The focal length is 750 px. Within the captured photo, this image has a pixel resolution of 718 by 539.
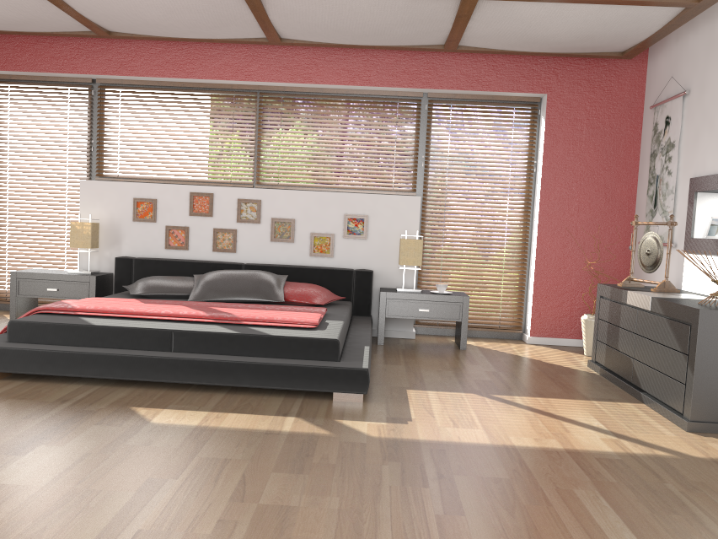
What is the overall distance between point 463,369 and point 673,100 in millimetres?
2568

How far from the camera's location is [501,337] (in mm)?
6635

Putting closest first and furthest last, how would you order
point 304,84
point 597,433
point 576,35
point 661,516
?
1. point 661,516
2. point 597,433
3. point 576,35
4. point 304,84

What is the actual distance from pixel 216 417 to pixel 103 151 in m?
3.91

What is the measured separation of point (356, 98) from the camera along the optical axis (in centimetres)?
651

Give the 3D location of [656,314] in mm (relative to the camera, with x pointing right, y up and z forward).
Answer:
(1691, -255, 4297)

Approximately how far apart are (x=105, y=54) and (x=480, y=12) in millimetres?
3268

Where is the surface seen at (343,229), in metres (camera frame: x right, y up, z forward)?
(-0.13, 0.34, 6.31)

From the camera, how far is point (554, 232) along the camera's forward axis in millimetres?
6365

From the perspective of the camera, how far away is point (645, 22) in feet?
16.5

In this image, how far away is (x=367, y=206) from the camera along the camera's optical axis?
629 centimetres

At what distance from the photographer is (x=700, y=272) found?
16.4 feet

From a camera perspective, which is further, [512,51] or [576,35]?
[512,51]

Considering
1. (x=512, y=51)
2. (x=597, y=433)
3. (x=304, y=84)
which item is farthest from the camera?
(x=304, y=84)

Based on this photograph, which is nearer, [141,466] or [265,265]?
[141,466]

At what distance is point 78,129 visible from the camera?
21.7ft

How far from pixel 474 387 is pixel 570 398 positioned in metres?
0.55

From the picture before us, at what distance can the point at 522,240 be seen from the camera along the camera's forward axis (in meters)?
6.55

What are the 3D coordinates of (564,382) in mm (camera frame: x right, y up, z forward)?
(1308, -721, 4784)

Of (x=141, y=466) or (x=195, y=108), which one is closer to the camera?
(x=141, y=466)

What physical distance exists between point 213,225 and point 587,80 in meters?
3.35

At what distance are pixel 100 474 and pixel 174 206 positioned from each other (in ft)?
13.0

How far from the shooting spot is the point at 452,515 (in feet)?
7.96
